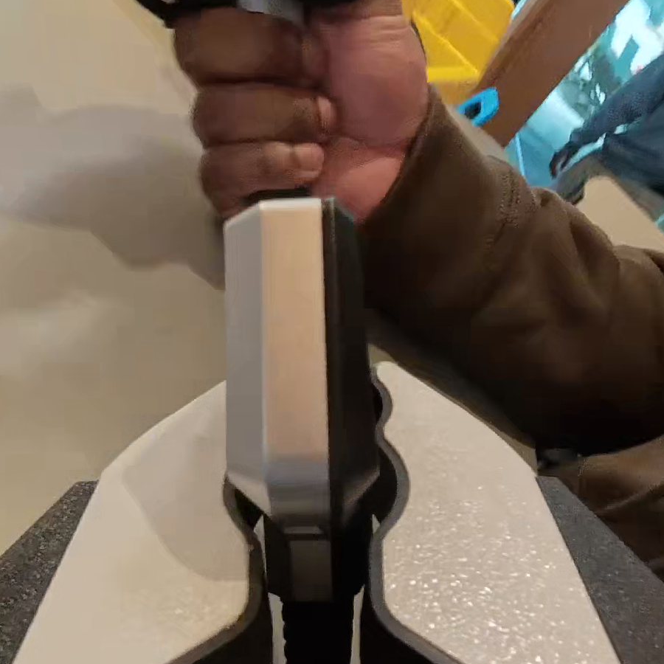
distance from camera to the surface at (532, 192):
31 centimeters
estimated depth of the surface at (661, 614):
7 centimeters
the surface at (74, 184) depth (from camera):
25 centimeters
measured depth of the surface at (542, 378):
31 centimeters
